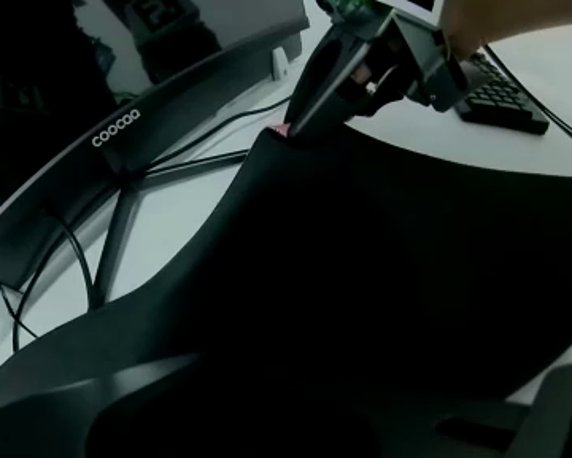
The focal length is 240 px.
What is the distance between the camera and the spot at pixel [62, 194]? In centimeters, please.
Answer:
18.5 cm
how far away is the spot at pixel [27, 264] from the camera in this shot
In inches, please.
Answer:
6.6 in
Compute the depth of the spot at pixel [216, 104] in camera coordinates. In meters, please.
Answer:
0.348 m
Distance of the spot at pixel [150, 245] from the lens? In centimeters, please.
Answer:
20.4 cm
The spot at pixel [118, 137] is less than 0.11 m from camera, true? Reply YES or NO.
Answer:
NO
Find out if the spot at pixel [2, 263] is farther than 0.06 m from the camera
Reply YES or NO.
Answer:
YES
